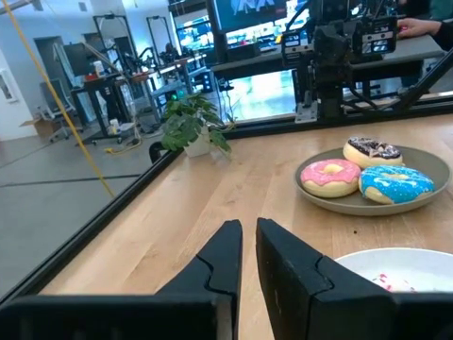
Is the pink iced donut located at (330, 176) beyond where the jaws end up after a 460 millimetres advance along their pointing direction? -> No
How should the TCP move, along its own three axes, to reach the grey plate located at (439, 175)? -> 275 millimetres right, 80 millimetres down, 270 millimetres forward
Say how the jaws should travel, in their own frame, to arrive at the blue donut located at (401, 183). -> 208 millimetres right, 80 millimetres down, 239 millimetres forward
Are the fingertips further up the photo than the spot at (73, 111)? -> No
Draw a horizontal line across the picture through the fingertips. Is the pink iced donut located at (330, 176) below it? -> No
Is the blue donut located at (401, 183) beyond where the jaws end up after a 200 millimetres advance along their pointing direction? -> Yes
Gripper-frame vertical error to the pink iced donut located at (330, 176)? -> 93 millimetres down
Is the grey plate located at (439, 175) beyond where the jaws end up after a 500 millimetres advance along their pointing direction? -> No
